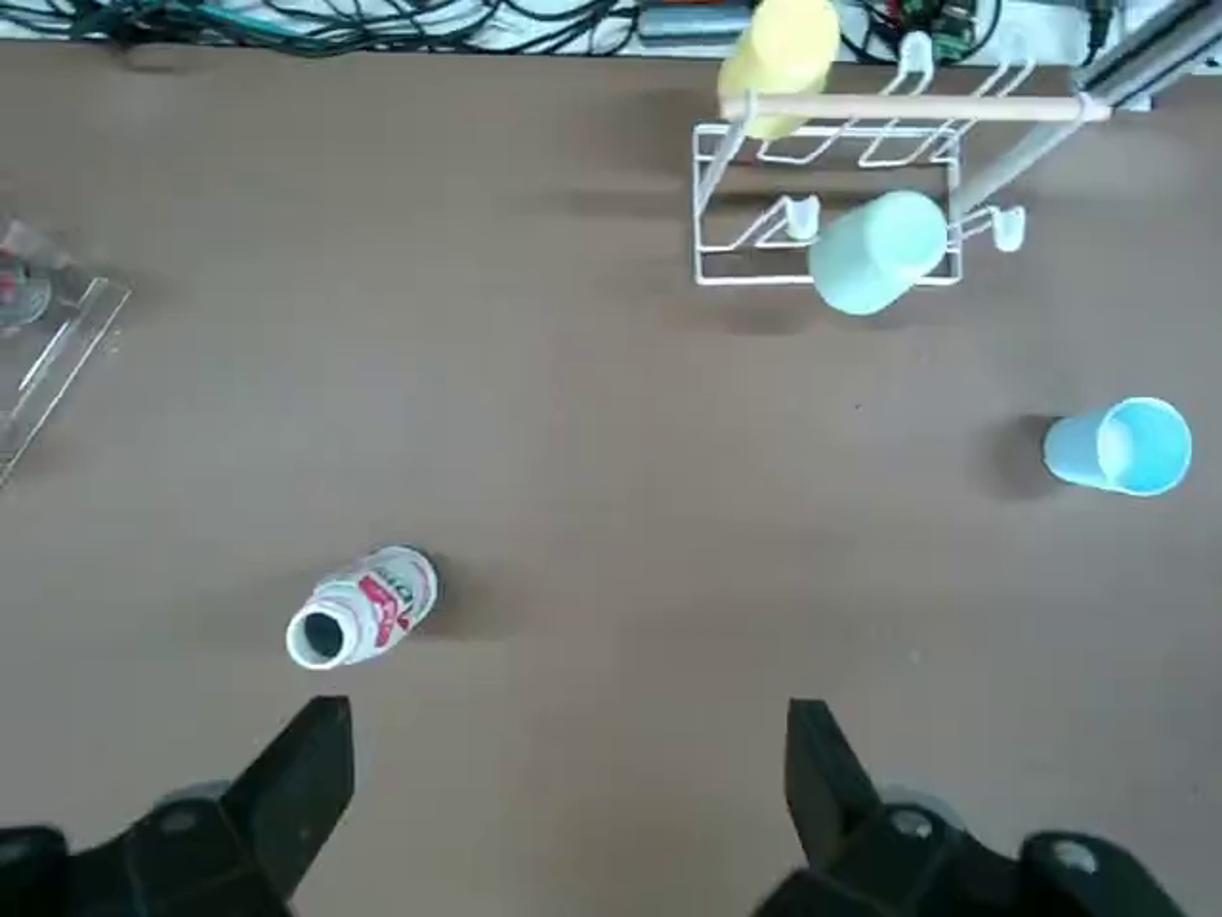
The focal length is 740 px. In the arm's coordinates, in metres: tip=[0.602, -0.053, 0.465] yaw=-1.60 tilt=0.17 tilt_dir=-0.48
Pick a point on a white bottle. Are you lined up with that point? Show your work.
White bottle: pixel (367, 606)
Going straight down, the gripper lands at: (572, 546)
Gap right in the picture ≈ -0.126 m
Gap up in the picture ≈ -0.025 m
Picture right, in the arm's axes = (cos(yaw), sin(yaw)) = (cos(-1.60), sin(-1.60)) = (-0.029, -1.000)
Picture up, in the arm's axes = (-sin(yaw), cos(yaw)) = (1.000, -0.029)
Move = gap right · picture right + gap up · picture up = -0.126 · (-0.029, -1.000) + (-0.025) · (1.000, -0.029) = (-0.021, 0.127) m
Goal = tip + move = (0.602, -0.053) + (-0.021, 0.127) = (0.581, 0.074) m
Distance to move = √((-0.021)² + 0.127²) = 0.129 m
Lined up (within 0.02 m)? 0.129 ≥ 0.02, so no
